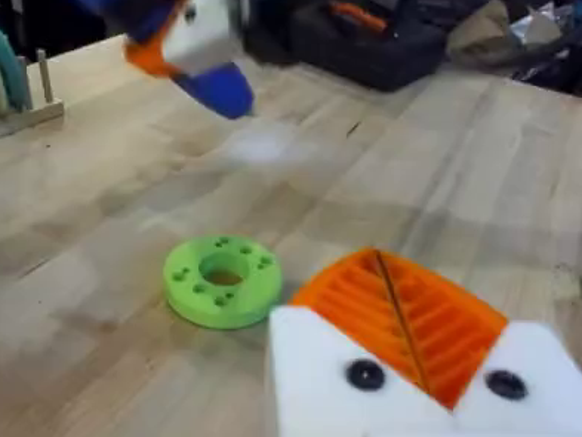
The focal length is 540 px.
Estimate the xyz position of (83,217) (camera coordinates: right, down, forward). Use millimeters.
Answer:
(-180, -1, 455)

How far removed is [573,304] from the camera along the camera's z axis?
0.45m

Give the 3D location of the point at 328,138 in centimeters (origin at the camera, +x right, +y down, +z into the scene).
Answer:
(4.2, -9.3, 64.0)

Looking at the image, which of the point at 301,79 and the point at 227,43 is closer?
the point at 227,43

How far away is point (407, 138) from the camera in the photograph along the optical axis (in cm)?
66.8

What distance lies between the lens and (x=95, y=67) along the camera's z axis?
2.363 feet

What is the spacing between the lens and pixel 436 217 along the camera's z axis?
531mm

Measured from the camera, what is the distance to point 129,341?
1.153ft

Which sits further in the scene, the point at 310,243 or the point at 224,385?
the point at 310,243

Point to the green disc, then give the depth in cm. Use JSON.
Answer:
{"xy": [221, 277], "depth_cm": 40.7}

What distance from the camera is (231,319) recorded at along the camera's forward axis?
36.4 cm

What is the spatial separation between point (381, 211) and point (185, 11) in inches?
10.63

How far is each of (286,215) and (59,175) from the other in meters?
0.22

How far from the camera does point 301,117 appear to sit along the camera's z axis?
677 millimetres

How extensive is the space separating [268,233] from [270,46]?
17.9cm

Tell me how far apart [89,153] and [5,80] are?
0.11m

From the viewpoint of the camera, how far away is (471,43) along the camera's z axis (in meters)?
1.50

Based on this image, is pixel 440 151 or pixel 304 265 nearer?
pixel 304 265
